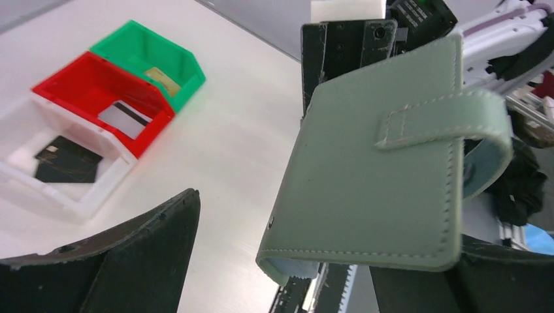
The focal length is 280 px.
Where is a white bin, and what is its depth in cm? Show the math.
Position in the image: (35, 120)
Edge pixels: (30, 210), (77, 116)
Span in pixels = √((77 − 30)² + (210 − 116)²) = 105 px
True span ≈ 15.9 cm
Depth = focal length × true span ÷ span in pixels = 280 × 15.9 ÷ 105 = 42.4 cm
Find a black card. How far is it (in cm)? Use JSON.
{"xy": [68, 162], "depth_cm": 47.0}
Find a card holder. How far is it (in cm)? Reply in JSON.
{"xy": [372, 132], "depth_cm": 11.0}
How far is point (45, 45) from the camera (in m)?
0.572
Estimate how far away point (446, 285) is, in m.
0.069
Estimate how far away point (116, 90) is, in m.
0.549
